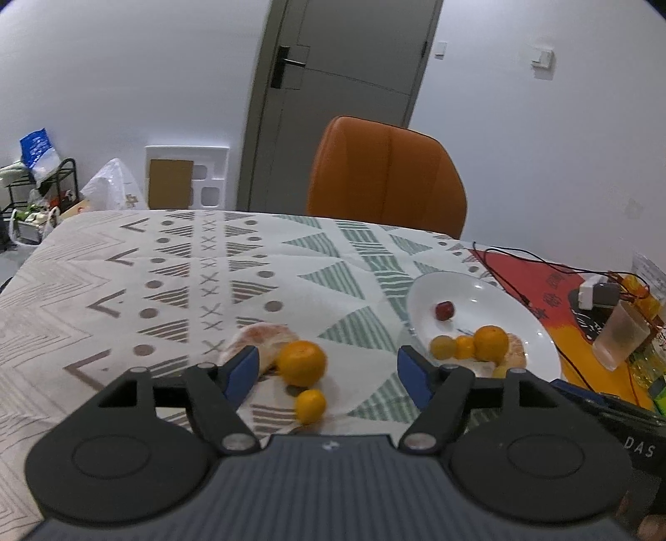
**Question:** Would taping a card over the right half of the image leave the small red fruit at <445, 311> mostly uncovered?
**Answer:** No.

**Question:** In a depth map where nearer surfaces are rendered brighter, which of the small red fruit at <445, 311> or the orange at <301, 359> would appear darker?
**Answer:** The small red fruit.

**Question:** If pixel size alone were used to judge real size, would that method underestimate or overestimate the orange at <301, 359> relative to the small red fruit at <445, 311>?
**Answer:** Overestimate.

**Question:** Does a push to the right in the image carry the small red fruit at <445, 311> toward or away from the orange at <301, 359>?
**Answer:** Away from.

